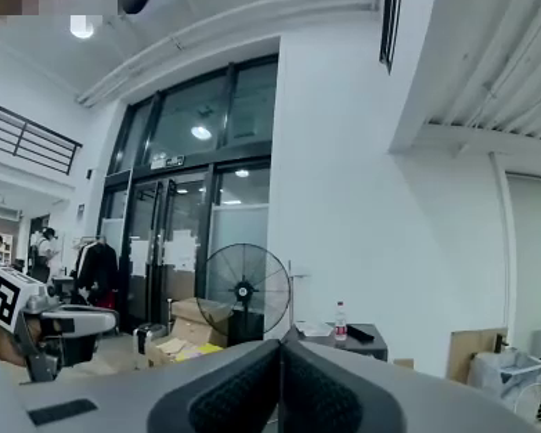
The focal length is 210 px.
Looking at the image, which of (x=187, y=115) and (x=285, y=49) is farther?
(x=187, y=115)

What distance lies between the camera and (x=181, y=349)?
57.86 inches

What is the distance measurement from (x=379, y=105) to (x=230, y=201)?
204.1 centimetres

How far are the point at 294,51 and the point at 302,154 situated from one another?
162.7 cm

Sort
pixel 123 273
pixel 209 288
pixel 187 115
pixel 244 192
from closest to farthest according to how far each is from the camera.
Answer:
pixel 209 288 → pixel 244 192 → pixel 123 273 → pixel 187 115

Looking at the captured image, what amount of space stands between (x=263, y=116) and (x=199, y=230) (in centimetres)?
176.0

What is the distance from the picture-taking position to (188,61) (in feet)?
10.511

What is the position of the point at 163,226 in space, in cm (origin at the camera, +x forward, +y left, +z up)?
(285.6, 152.1, -11.4)

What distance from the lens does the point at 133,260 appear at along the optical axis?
118.36 inches

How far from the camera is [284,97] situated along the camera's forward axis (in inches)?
91.12

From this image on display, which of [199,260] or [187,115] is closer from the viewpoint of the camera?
[199,260]

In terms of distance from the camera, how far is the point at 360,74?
2075 millimetres

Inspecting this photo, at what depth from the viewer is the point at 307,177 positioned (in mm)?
1996

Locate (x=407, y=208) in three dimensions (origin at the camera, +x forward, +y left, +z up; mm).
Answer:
(1633, -1190, 97)

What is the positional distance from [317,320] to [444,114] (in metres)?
2.206

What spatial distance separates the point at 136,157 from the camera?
11.326 feet

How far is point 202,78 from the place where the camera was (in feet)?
11.421

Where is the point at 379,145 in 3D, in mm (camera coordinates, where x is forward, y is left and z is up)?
(1833, -1025, 694)

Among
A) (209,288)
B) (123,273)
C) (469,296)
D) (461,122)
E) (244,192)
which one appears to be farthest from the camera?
(123,273)

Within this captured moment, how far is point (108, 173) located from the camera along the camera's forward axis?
3739 millimetres

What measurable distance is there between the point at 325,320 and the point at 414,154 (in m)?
1.738

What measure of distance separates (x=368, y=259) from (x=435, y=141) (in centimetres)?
128.5
